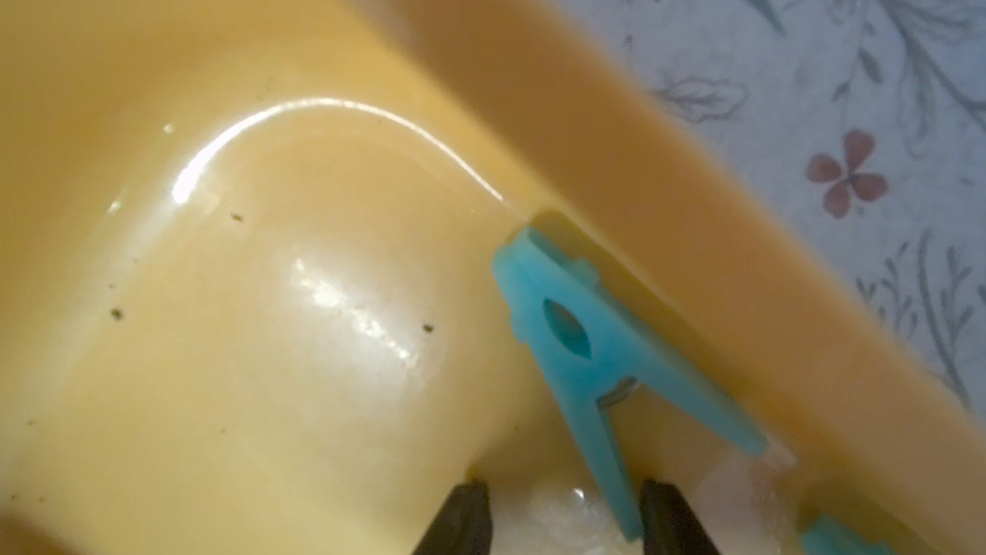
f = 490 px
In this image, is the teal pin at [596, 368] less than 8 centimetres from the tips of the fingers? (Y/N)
Y
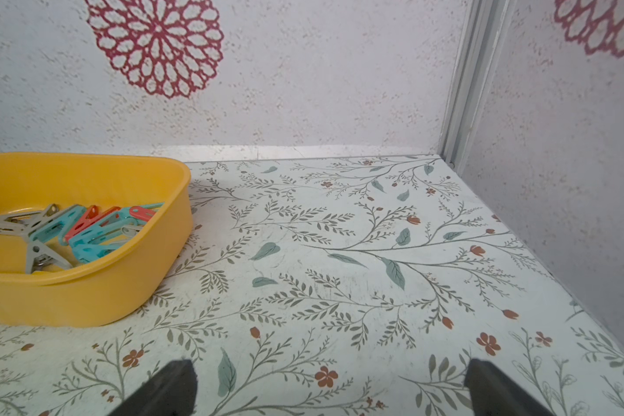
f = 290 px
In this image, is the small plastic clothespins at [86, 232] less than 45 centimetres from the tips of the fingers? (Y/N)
Y
